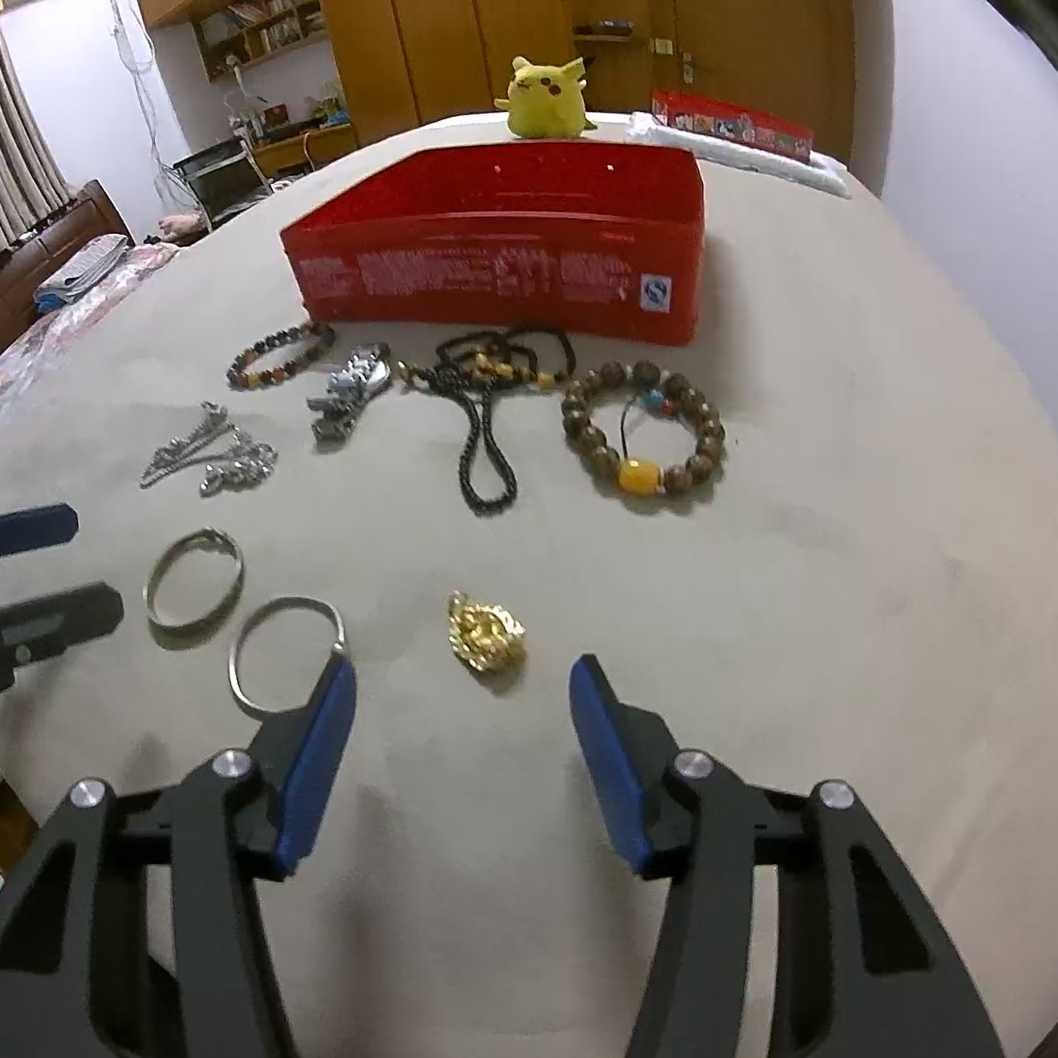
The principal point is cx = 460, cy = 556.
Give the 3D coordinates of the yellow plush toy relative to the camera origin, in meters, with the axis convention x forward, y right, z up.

(0.560, 0.126, 0.663)

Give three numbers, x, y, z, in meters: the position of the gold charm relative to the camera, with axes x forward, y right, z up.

(0.155, 0.006, -0.028)

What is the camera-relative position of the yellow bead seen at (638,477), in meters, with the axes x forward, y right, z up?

(0.178, 0.064, 0.025)

